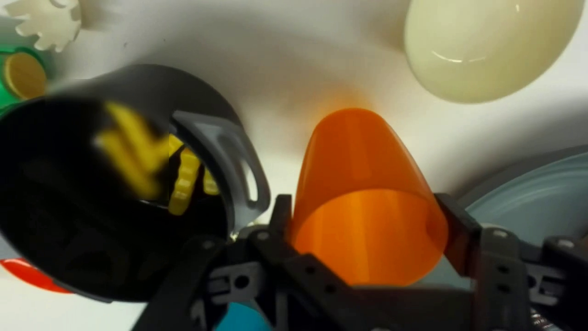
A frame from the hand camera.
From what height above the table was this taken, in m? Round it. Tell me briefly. The camera is at 0.21 metres.
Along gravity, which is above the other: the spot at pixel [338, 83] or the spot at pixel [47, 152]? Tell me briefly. The spot at pixel [47, 152] is higher.
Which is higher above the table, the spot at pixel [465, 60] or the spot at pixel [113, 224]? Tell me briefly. It's the spot at pixel [113, 224].
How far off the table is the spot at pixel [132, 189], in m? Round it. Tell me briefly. It's 0.02 metres up.
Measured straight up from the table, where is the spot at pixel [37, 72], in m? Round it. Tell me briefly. Its height is 0.02 metres.
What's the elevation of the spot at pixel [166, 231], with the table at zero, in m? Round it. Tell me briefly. It's 0.04 metres up.
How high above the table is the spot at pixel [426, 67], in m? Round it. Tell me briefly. Its height is 0.02 metres.
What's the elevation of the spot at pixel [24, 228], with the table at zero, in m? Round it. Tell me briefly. Its height is 0.08 metres.
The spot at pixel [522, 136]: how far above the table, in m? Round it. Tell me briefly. Its height is 0.00 metres.
